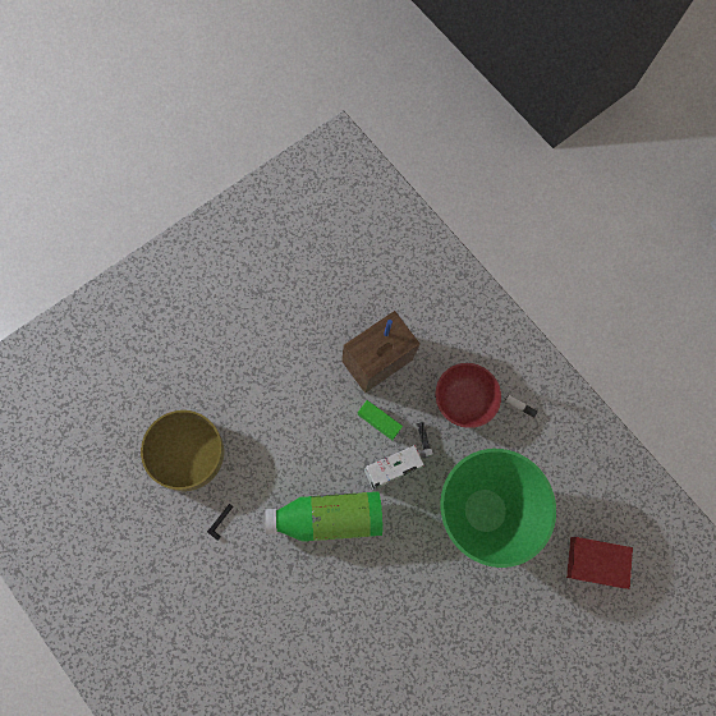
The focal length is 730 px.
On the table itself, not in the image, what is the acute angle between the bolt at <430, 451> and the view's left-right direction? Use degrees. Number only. 77
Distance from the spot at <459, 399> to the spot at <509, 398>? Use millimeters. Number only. 66
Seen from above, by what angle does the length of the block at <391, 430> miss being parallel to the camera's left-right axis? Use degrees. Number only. 37
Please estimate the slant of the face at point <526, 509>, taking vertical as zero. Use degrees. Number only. 31
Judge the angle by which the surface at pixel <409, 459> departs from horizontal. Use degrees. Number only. 0
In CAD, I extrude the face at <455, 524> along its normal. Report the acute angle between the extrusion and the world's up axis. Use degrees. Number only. 61
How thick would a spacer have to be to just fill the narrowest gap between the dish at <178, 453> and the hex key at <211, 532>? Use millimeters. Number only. 37
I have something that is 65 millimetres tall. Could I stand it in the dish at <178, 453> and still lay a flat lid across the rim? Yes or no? No
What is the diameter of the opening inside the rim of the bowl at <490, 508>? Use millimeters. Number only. 131
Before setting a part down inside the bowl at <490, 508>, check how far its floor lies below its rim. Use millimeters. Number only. 70
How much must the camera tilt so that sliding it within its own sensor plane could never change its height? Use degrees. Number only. 16
